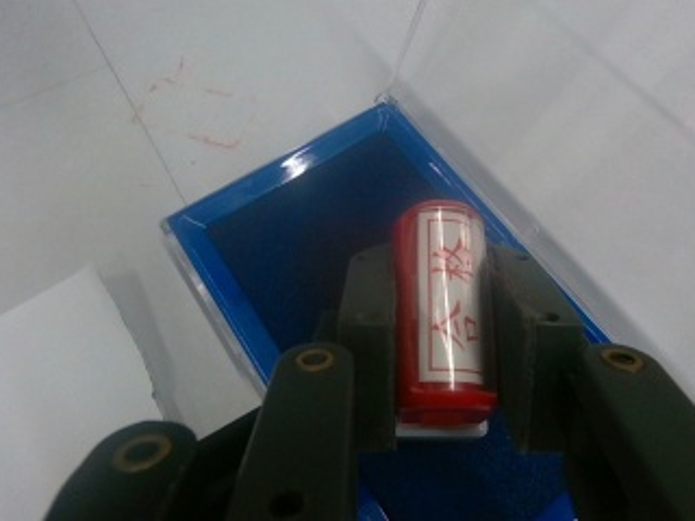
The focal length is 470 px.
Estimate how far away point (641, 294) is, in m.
0.152
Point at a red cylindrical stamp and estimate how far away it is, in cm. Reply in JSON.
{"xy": [446, 396], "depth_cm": 8.2}
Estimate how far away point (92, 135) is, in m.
0.172
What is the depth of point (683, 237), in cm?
16.1
